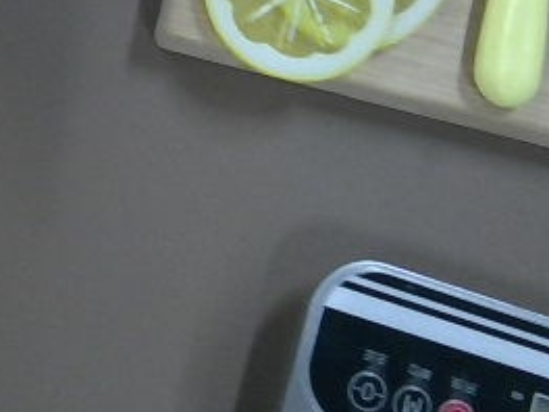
[request] Could you estimate how far the surface at <288, 244> is from the camera?
Options: 0.183 m | 0.317 m
[reply] 0.317 m
[request] Could you estimate how far the surface at <479, 342> is from the camera?
Options: 0.310 m | 1.083 m | 0.470 m | 0.714 m
[reply] 0.310 m
[request] Could you estimate how far the surface at <427, 263> is from the camera?
Options: 0.154 m | 0.330 m
[reply] 0.330 m
[request] Could you estimate how far the surface at <100, 298> is from the camera?
Options: 0.499 m | 0.178 m | 0.106 m | 0.298 m
[reply] 0.298 m
[request] Could you estimate how far the surface at <306, 215> is from the camera?
Options: 0.319 m | 0.554 m
[reply] 0.319 m
